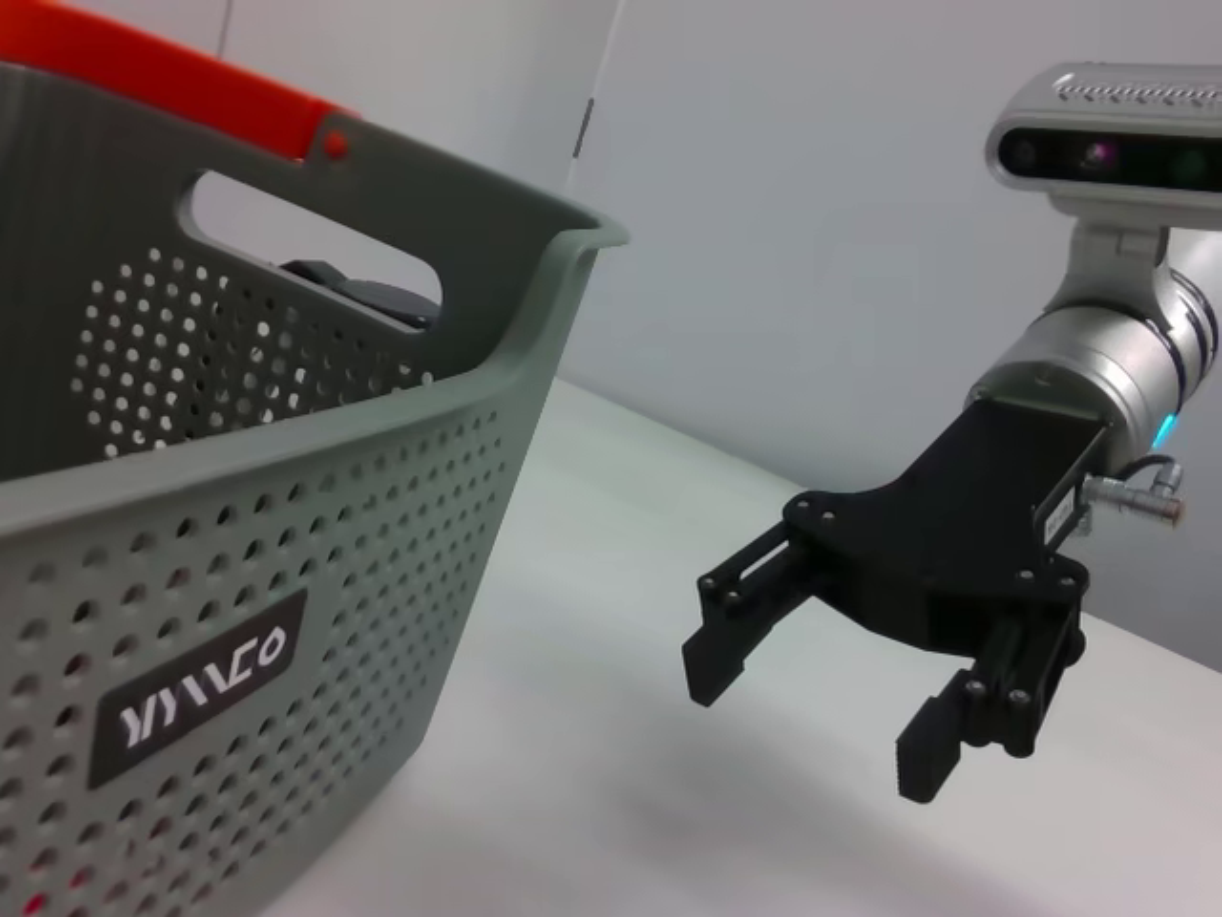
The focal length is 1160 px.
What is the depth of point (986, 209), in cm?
77.6
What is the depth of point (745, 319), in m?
0.843
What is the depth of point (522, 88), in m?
0.767
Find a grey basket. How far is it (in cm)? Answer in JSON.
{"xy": [337, 516], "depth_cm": 25.2}
